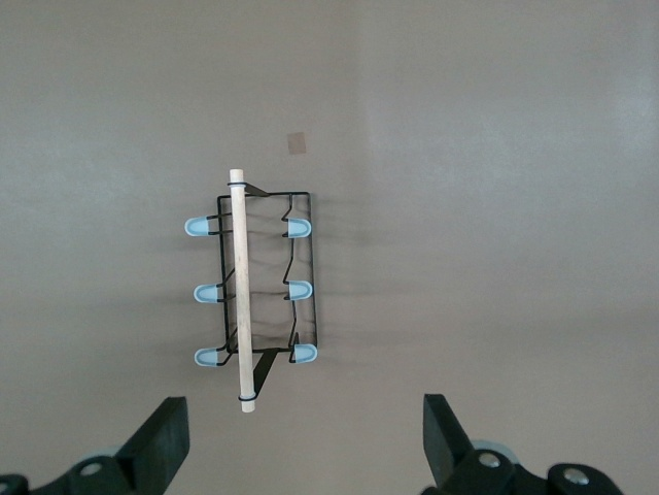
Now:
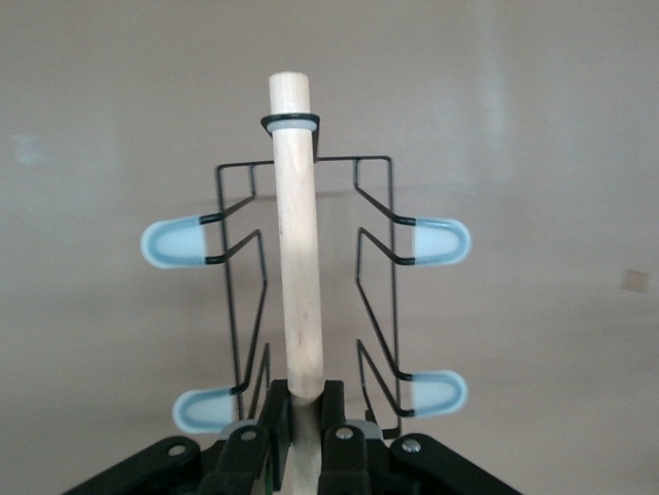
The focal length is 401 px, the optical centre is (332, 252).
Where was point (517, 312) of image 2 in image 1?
out of view
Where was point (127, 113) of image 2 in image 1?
[368, 114]
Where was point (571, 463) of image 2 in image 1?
out of view
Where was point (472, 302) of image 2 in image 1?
[624, 271]
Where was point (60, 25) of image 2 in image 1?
[323, 46]
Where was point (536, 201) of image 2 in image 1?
out of view
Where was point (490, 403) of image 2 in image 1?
[634, 353]
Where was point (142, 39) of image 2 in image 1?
[384, 58]
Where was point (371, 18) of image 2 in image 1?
[560, 46]
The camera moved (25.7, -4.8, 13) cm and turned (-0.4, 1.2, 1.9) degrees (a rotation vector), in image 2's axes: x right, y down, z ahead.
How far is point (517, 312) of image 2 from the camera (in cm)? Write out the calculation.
Same point in image 1: out of view, so can't triangulate
Estimated depth: about 46.4 cm
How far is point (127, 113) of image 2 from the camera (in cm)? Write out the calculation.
Same point in image 1: (368, 114)
Lens distortion: small
Without the rotation = (368, 114) rotated by (0.4, -1.2, -1.9) degrees = (355, 110)
Shift in x = 355 - 127 = 228 px
Pixels from centre = 355 - 332 = 23 px
Depth = (focal length * move right - pixels from centre * move ahead) / shift = (401 * 25.7 - 23 * 13) / 228 = (10305.7 - 299) / 228 = 10006.7 / 228 = 43.9 cm
